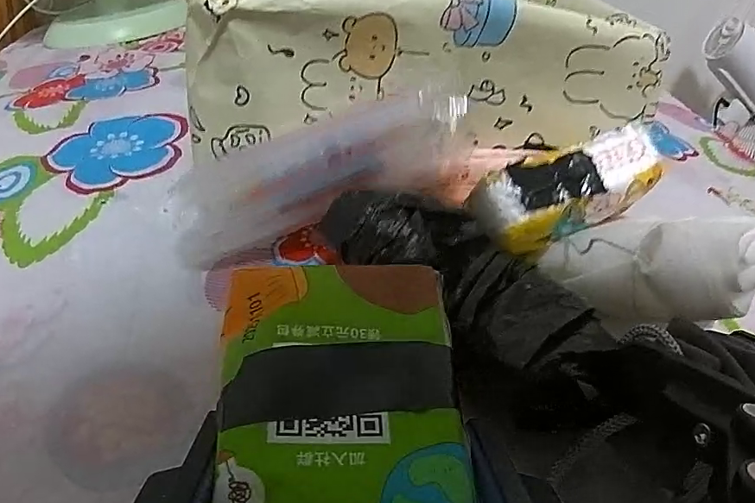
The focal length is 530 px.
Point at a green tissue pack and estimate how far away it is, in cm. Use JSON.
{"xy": [341, 454], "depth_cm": 9.7}
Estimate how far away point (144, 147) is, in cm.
27.3
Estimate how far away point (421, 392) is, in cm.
10.6
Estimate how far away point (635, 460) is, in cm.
12.3
